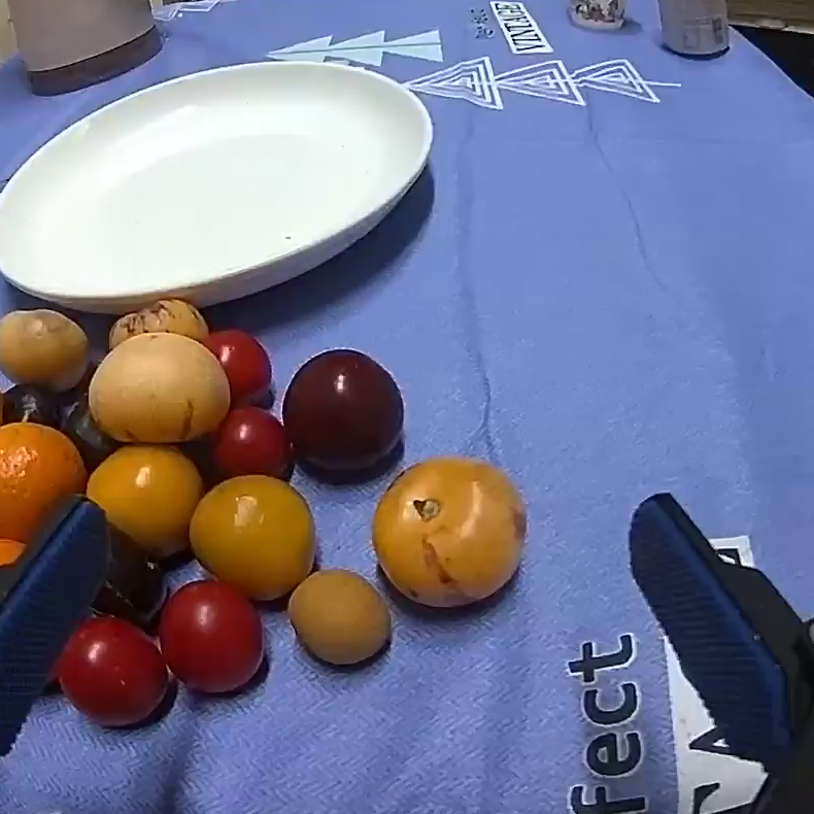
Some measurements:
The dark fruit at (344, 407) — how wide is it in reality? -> 3.9 cm
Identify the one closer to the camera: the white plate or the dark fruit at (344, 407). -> the dark fruit
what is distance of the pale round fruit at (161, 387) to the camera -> 18.8 cm
